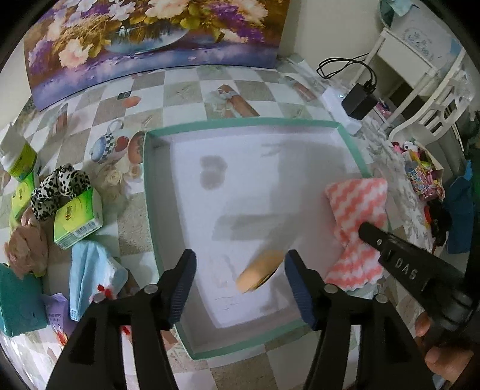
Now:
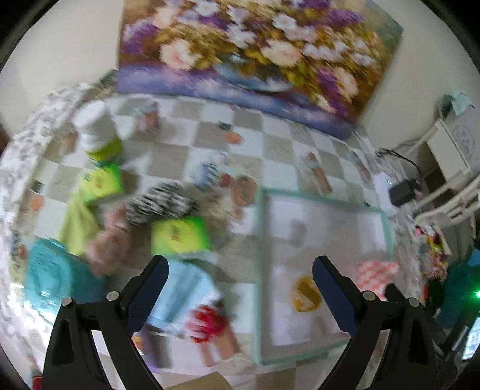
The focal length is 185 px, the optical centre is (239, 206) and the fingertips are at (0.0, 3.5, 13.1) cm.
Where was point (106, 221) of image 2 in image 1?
[22, 224]
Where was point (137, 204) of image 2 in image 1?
[34, 196]
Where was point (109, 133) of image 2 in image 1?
[20, 147]
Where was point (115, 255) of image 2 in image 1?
[27, 252]
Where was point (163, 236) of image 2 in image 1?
[60, 220]
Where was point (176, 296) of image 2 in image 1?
[81, 282]
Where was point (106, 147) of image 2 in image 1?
[18, 160]
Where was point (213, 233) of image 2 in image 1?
[110, 201]
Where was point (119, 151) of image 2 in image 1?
[35, 160]
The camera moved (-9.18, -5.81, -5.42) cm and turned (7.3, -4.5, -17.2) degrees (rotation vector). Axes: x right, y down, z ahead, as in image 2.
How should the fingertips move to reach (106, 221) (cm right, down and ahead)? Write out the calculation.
Same point in image 1: (22, 224)
Lens distortion: too large to triangulate
Estimated depth ≈ 17.2 cm
Right of the camera ≈ -15.3 cm
Down from the camera ≈ 1.7 cm
From the fingertips = (right, down, depth) − fingertips = (-15.3, 1.7, 17.2) − (0.0, 3.5, 13.1) = (-15.3, -1.8, 4.1) cm
Between the fingers? no
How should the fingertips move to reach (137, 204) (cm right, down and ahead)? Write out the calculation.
Same point in image 1: (34, 196)
Lens distortion: too large to triangulate
Estimated depth ≈ 17.7 cm
Right of the camera ≈ -10.9 cm
Down from the camera ≈ -0.2 cm
From the fingertips = (right, down, depth) − fingertips = (-10.9, -0.2, 17.7) − (0.0, 3.5, 13.1) = (-10.9, -3.7, 4.6) cm
Between the fingers? no
